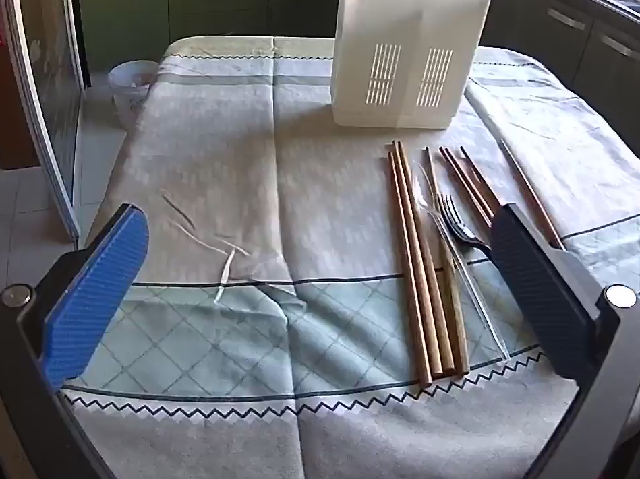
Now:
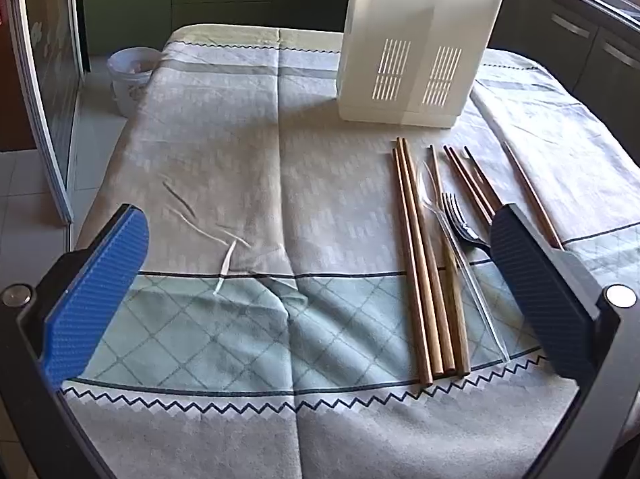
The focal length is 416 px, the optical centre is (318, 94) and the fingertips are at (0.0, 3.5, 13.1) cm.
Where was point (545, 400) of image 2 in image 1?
[546, 396]
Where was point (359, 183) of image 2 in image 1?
[355, 188]
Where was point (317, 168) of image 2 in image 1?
[314, 174]
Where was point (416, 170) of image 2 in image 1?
[412, 173]
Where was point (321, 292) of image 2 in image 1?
[319, 296]
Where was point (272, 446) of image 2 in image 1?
[274, 448]
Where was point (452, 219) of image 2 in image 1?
[449, 220]
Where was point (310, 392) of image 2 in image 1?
[311, 395]
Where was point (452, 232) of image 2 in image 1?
[449, 233]
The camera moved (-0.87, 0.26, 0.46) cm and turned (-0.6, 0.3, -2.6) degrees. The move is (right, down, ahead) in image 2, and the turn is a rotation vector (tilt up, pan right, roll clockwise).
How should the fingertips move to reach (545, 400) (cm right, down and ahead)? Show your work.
Same point in image 1: (546, 396)
Lens distortion: too large to triangulate
Depth by eye ≈ 18.0 cm
Right of the camera ≈ 14.5 cm
Down from the camera ≈ 19.5 cm
From the fingertips = (right, down, depth) − fingertips = (14.5, 19.5, 18.0) − (0.0, 3.5, 13.1) = (14.5, 16.0, 4.9) cm
Between the fingers? no
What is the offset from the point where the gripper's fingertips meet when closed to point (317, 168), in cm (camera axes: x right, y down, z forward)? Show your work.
Same point in image 1: (314, 174)
Lens distortion: small
With the camera's turn undone = (314, 174) rotated by (0.6, -0.3, 2.6) degrees = (308, 169)
Disparity in x = 308 − 317 = -9 px, too small to triangulate
Depth by eye ≈ 36.1 cm
Right of the camera = (x − centre x) × depth ÷ focal length = (317 − 318) × 36.1 ÷ 416 = -0.1 cm
Down from the camera = (y − centre y) × depth ÷ focal length = (168 − 94) × 36.1 ÷ 416 = 6.4 cm
From the fingertips = (right, down, depth) − fingertips = (-0.1, 6.4, 36.1) − (0.0, 3.5, 13.1) = (-0.1, 2.9, 23.0) cm
Between the fingers? no
